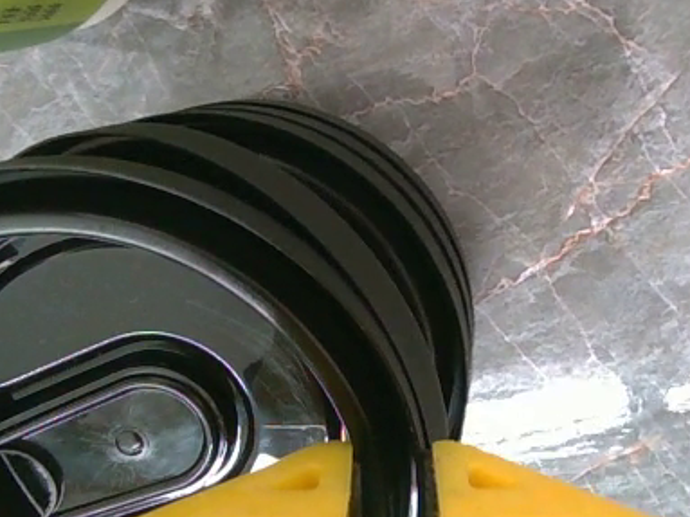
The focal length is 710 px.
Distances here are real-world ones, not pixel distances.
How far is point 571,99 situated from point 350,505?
9.7cm

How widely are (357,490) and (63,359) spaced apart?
0.05m

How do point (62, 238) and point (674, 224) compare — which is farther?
point (674, 224)

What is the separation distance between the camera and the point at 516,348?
15.9cm

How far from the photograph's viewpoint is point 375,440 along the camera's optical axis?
87 millimetres

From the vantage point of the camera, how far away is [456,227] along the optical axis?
155 millimetres

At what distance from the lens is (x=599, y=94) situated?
5.41 inches

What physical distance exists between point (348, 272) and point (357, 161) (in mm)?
40

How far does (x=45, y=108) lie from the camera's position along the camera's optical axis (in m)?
0.17

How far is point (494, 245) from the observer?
153 mm

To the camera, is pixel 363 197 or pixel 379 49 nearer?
pixel 363 197

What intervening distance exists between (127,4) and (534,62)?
0.09 m

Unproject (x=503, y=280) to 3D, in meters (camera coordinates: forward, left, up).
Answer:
(0.155, -0.035, -0.005)

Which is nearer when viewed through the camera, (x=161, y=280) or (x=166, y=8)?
(x=161, y=280)

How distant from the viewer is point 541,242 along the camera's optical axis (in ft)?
0.49

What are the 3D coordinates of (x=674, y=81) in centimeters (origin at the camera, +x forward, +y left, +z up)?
(13.3, -6.5, 3.5)

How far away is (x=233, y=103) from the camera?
153 mm

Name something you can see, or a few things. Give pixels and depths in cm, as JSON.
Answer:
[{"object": "nested lids", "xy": [435, 271], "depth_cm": 12.2}, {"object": "top lid", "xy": [83, 325], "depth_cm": 10.7}]
